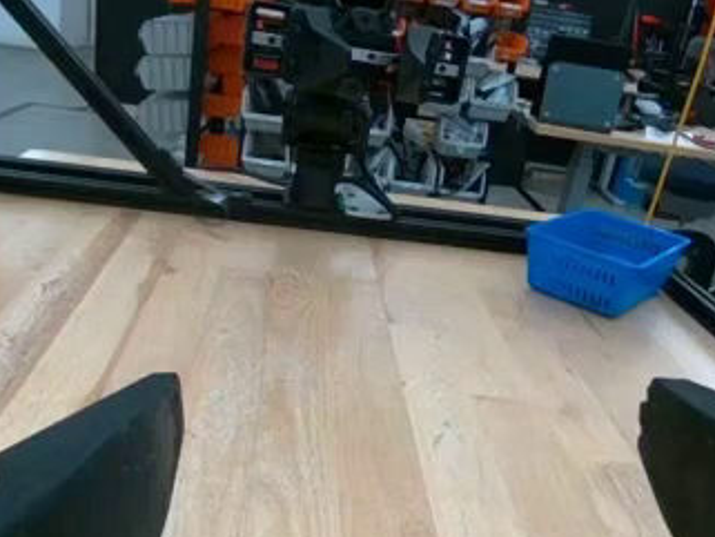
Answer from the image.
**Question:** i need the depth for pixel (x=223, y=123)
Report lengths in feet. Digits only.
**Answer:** 8.7

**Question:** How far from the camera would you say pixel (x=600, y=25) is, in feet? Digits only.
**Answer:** 11.5

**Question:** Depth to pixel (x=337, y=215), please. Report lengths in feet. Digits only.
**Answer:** 2.5

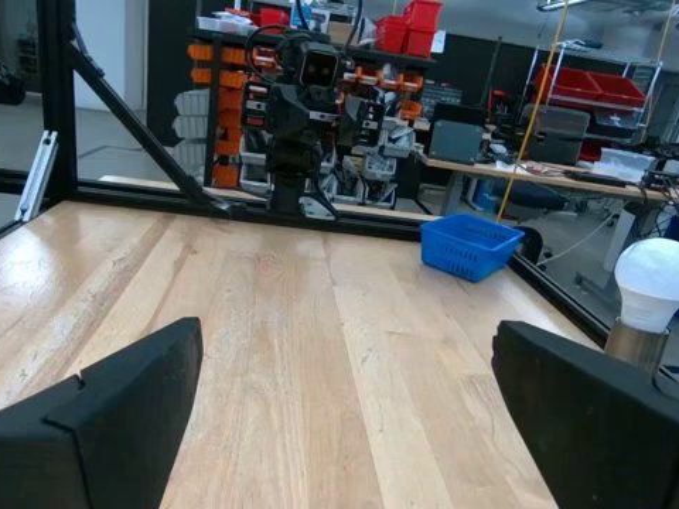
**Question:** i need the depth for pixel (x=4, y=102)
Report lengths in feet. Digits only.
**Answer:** 2.6

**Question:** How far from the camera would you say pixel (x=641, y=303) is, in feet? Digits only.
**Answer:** 1.3

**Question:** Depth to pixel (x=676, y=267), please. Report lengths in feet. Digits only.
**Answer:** 1.2

